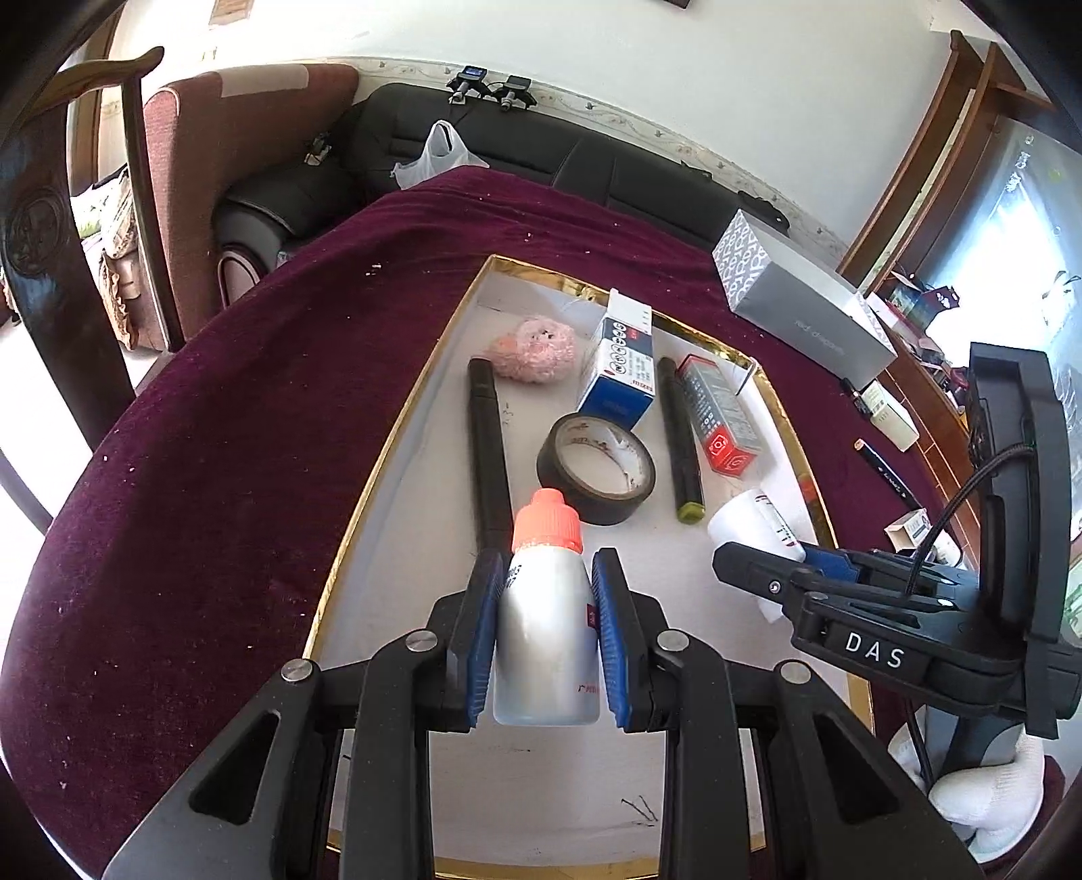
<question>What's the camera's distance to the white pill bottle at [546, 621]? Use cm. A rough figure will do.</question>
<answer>Looks like 9 cm.</answer>
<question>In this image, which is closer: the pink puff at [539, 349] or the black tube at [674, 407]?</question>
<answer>The pink puff is closest.</answer>
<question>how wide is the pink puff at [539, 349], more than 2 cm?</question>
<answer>Yes.</answer>
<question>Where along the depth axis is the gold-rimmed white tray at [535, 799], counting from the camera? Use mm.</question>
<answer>Roughly 106 mm.</answer>
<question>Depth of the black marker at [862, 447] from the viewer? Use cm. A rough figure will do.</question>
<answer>Roughly 37 cm from the viewpoint.</answer>
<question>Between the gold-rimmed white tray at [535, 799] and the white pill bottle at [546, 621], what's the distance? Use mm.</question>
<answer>About 78 mm apart.</answer>
